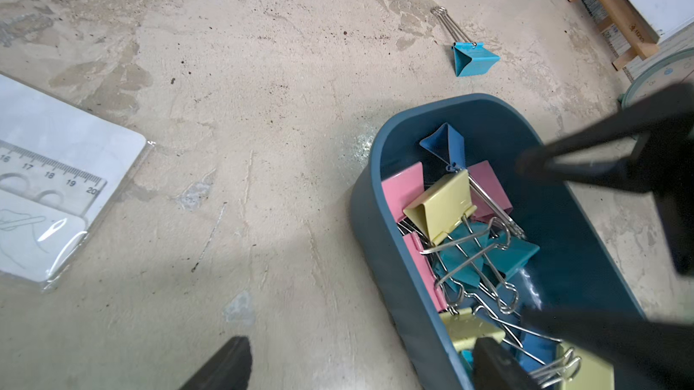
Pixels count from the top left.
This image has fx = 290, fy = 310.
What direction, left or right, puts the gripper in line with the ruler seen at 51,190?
Left

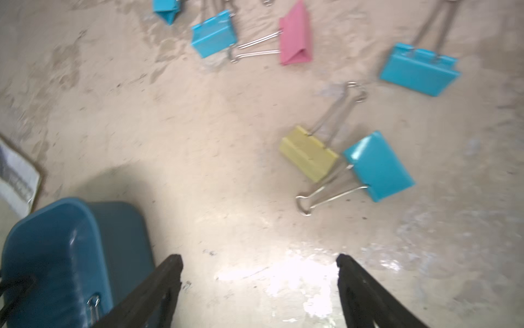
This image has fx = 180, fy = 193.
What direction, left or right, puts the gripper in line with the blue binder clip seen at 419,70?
Right

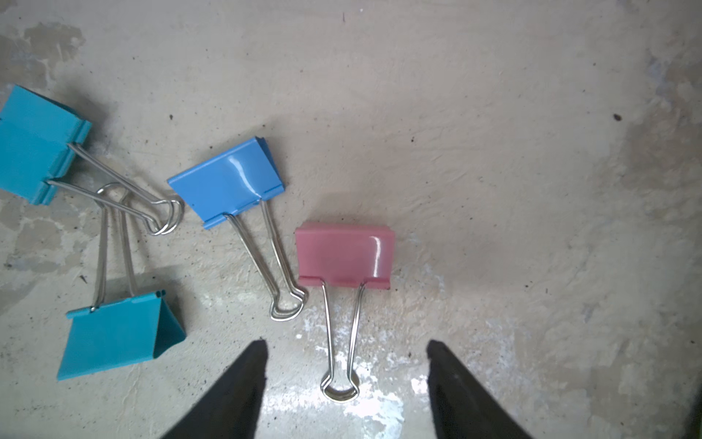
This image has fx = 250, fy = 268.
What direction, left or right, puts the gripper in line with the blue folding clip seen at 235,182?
Left

